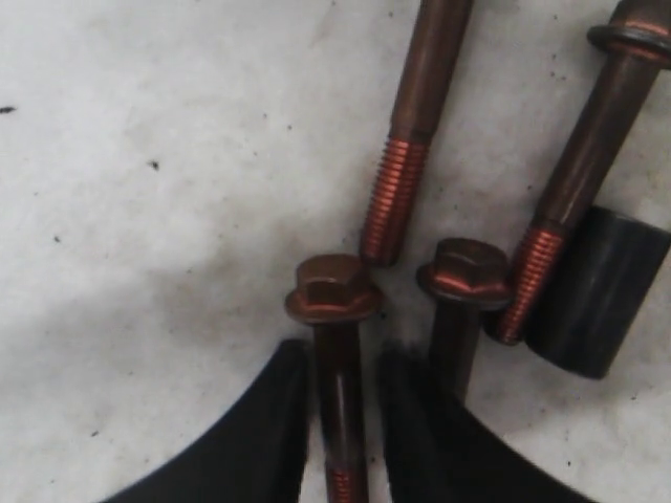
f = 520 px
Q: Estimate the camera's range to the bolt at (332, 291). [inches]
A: 4.0 inches
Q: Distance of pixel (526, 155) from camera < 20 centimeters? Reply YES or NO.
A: YES
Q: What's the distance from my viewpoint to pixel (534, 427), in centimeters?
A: 12.8 centimeters
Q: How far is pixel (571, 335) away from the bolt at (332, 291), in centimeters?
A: 5.0 centimeters
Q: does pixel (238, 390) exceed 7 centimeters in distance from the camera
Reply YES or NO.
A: YES
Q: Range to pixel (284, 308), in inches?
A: 4.6 inches
